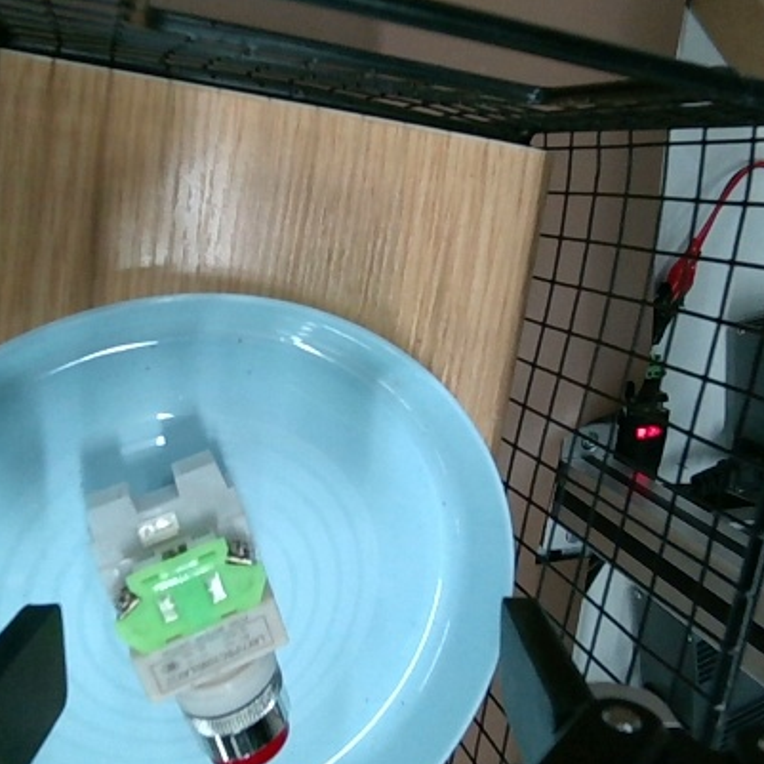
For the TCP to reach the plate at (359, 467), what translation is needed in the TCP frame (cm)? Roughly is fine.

To get to the plate at (359, 467): 2 centimeters to the right, 2 centimeters up and 5 centimeters forward.

